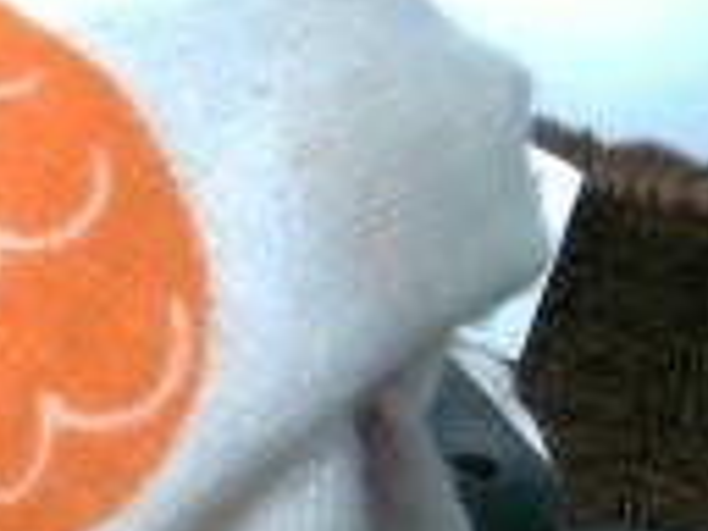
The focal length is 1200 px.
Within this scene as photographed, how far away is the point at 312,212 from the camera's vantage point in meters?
0.071

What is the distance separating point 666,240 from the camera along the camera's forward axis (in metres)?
0.272

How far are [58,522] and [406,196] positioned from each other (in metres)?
0.028

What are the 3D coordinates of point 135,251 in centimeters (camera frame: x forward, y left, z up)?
(6.9, 1.3, 0.1)

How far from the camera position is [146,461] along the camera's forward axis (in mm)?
66

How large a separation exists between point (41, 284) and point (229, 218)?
1.2cm

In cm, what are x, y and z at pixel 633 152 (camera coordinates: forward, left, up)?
(16.1, -3.3, 1.3)

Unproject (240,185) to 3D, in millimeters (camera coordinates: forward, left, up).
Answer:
(70, 7, 5)

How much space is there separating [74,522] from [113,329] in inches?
0.45

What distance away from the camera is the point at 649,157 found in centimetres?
16.0

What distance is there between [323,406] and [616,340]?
0.698 ft

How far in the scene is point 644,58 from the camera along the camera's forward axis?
273 millimetres

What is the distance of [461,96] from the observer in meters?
0.079

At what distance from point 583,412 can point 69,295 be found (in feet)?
0.716

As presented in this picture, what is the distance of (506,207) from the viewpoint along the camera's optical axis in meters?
0.081

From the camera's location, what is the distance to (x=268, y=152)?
0.071 m

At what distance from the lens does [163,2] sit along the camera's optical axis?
0.074 meters
